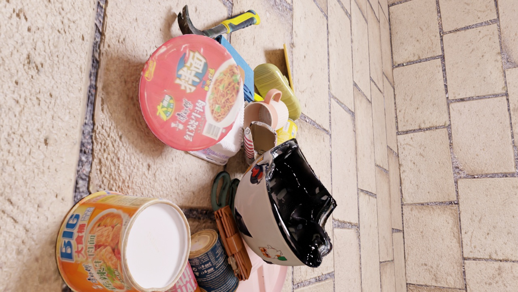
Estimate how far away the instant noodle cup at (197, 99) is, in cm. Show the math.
Edges: (191, 34), (191, 150)
True size ~ 19.9 cm
Apparent size = 150 - 34 = 116 px
Focal length ~ 370 px
Depth = focal length * true size / apparent size = 370 * 19.9 / 116 = 63.5 cm
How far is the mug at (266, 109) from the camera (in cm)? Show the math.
Edges: (244, 109), (288, 109)
True size ~ 10.6 cm
Apparent size = 288 - 244 = 44 px
Depth = focal length * true size / apparent size = 370 * 10.6 / 44 = 89.1 cm
